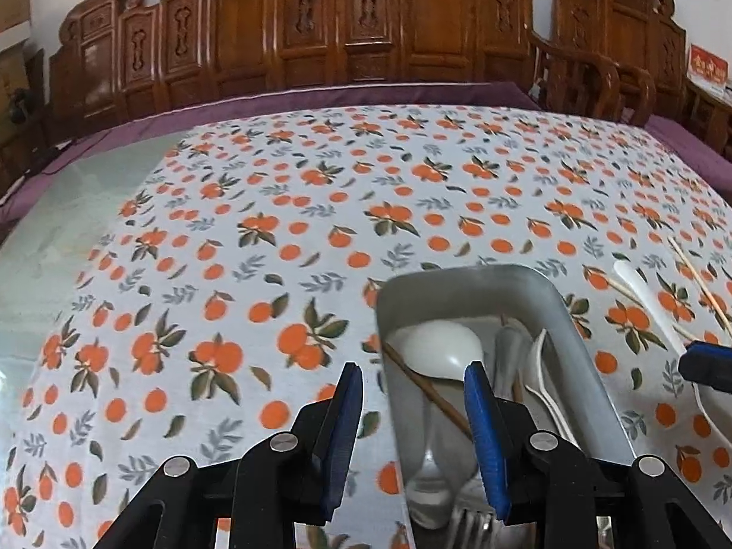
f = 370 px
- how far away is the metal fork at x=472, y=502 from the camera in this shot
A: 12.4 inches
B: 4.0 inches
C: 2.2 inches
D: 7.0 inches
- D
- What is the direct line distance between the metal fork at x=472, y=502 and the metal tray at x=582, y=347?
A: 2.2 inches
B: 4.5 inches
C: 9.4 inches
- B
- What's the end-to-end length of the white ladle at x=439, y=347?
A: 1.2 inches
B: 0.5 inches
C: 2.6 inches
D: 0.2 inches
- C
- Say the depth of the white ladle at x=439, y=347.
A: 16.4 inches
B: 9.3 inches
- B
